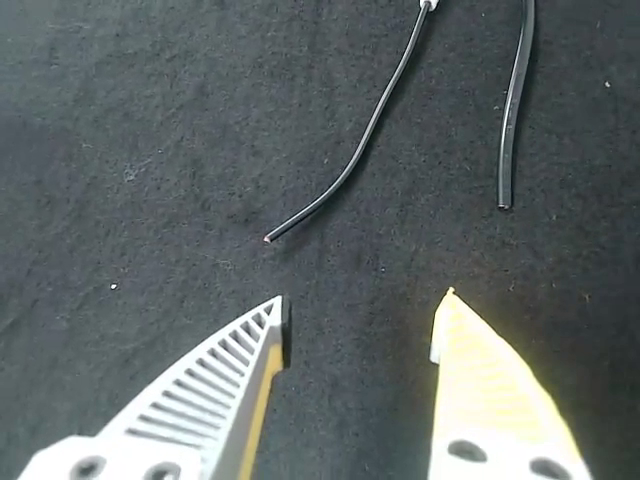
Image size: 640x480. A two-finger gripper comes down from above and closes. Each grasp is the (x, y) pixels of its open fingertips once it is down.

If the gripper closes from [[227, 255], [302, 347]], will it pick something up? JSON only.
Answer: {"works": false, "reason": "misses"}

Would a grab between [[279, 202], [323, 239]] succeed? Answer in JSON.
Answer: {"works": true}

